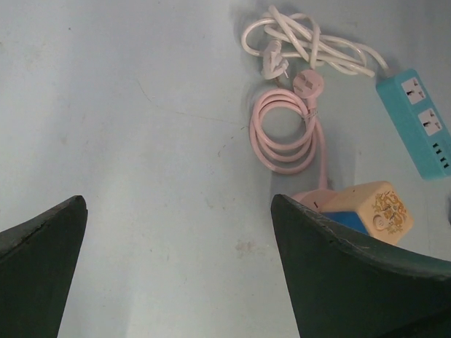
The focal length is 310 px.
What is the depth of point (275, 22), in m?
0.391
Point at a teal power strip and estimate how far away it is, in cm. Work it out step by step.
Pixel: (403, 93)
Edges: (394, 76), (446, 176)
Size in pixels = √((446 - 394)² + (176 - 76)²) = 113 px
Actual size ≈ 15.5 cm
Distance = focal length · actual size / size in pixels = 310 · 15.5 / 113 = 42.5 cm
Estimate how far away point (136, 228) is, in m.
0.328
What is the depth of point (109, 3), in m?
0.369
